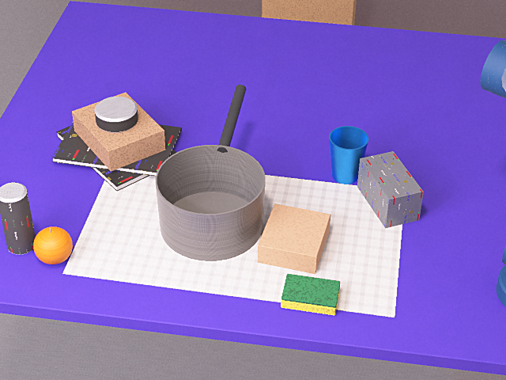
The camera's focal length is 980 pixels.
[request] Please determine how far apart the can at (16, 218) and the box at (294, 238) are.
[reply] 0.49 m
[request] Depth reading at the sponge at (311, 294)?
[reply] 1.69 m
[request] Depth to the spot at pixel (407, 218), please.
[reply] 1.86 m
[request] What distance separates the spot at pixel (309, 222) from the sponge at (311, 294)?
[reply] 0.17 m
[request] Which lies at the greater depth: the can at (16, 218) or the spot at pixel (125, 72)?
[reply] The spot at pixel (125, 72)
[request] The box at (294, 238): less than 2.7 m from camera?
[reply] Yep
